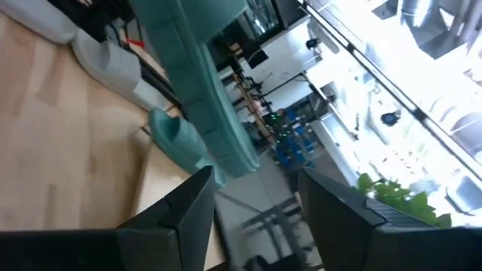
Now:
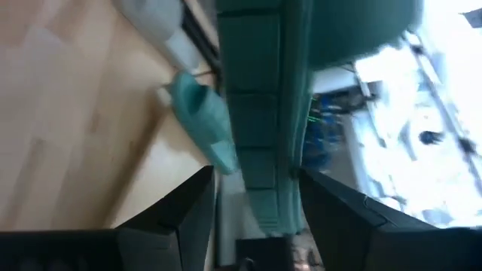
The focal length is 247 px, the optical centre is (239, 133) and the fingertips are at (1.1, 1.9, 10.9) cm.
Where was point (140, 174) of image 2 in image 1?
[142, 197]
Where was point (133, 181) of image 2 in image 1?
[137, 206]
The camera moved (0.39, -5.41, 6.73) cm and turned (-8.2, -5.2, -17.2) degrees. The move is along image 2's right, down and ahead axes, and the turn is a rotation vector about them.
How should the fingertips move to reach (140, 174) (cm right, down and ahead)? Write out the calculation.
Match in image 1: (142, 197)
Lens distortion: small
Corrected for the turn = (142, 197) rotated by (8.2, 5.2, 17.2) degrees = (160, 133)
Disparity in y = 133 - 174 = -41 px
Pixels from centre = 133 - 133 = 0 px
Depth = (focal length × move down - pixels from centre × move ahead) / disparity = (247 × (-5.41) - 0 × 6.73) / (-41) = (-1336.27 - 0) / (-41) = -1336.27 / (-41) = 32.6 cm
Right of the camera = (x - centre x) × depth / focal length = (140 - 239) × 32.6 / 247 = -13.1 cm
Down from the camera = (y - centre y) × depth / focal length = (174 - 133) × 32.6 / 247 = 5.4 cm
Offset = (right, down, depth) - fingertips = (-13.1, 5.4, 32.6) - (1.1, 1.9, 10.9) = (-14.2, 3.5, 21.7) cm
Would closing now pinch that exact spot? no
